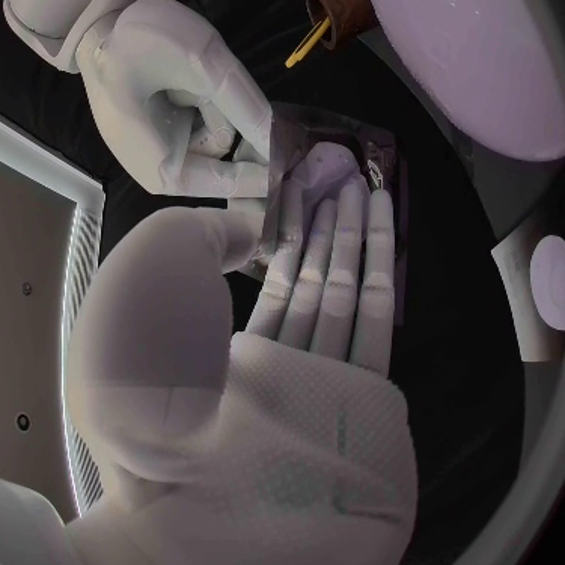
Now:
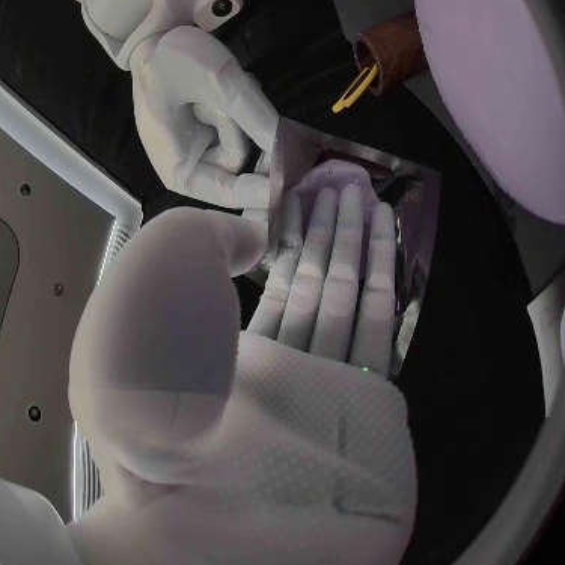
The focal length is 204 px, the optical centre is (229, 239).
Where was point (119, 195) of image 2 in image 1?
[79, 178]
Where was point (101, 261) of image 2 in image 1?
[66, 250]
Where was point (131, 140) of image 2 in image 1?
[86, 121]
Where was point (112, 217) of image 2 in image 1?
[73, 203]
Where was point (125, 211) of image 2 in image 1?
[87, 195]
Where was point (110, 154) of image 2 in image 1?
[65, 137]
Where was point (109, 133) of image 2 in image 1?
[62, 115]
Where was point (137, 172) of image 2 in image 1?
[95, 152]
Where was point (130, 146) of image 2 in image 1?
[85, 126]
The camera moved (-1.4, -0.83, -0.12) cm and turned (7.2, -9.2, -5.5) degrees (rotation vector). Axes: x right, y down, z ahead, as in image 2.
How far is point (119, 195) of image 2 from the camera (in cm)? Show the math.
In image 1: (79, 178)
Lens distortion: too large to triangulate
Estimated depth ≈ 139.2 cm
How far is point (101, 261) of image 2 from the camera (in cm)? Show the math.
In image 1: (66, 250)
Lens distortion: too large to triangulate
Estimated depth ≈ 118.8 cm
